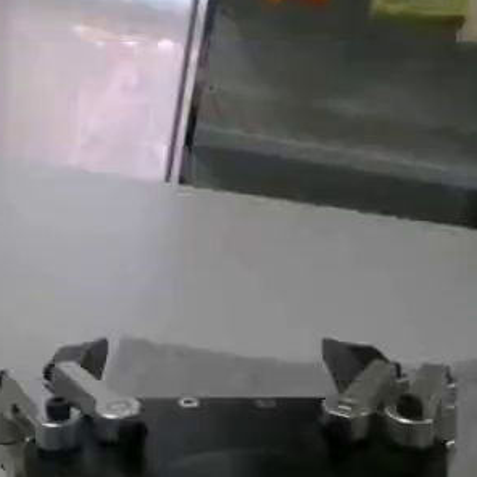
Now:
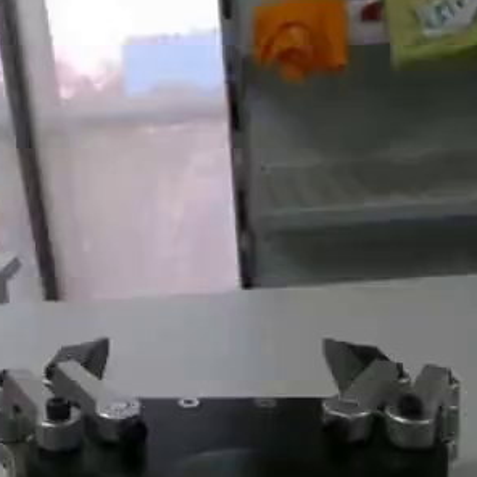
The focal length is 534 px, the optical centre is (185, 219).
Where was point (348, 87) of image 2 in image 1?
[312, 28]
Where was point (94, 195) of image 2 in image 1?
[27, 72]
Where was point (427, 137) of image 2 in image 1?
[369, 97]
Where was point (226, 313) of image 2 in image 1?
[179, 204]
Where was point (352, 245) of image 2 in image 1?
[274, 183]
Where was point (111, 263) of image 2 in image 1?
[31, 148]
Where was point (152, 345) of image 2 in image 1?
[105, 217]
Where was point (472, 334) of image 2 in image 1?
[403, 266]
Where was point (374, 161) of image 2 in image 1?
[315, 108]
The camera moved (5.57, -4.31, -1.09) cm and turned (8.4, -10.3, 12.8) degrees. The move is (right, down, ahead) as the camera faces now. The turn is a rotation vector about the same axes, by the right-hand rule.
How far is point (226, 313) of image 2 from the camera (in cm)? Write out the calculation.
Match in image 1: (179, 204)
Lens distortion: small
Corrected for the turn = (179, 204) rotated by (-8.4, 10.3, -12.8) degrees = (281, 273)
Parallax in x = 281 - 226 = 55 px
Pixels from centre = 281 - 185 = 96 px
Depth = (focal length * move right - pixels from centre * move ahead) / parallax = (534 * 5.57 - 96 * (-1.09)) / 55 = (2974.38 - (-104.64)) / 55 = 3079.02 / 55 = 56.0 cm
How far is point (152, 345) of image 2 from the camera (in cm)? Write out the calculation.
Match in image 1: (105, 217)
Lens distortion: small
Corrected for the turn = (105, 217) rotated by (-8.4, 10.3, -12.8) degrees = (211, 302)
Parallax in x = 211 - 152 = 59 px
Pixels from centre = 211 - 185 = 26 px
Depth = (focal length * move right - pixels from centre * move ahead) / parallax = (534 * 5.57 - 26 * (-1.09)) / 59 = (2974.38 - (-28.34)) / 59 = 3002.72 / 59 = 50.9 cm
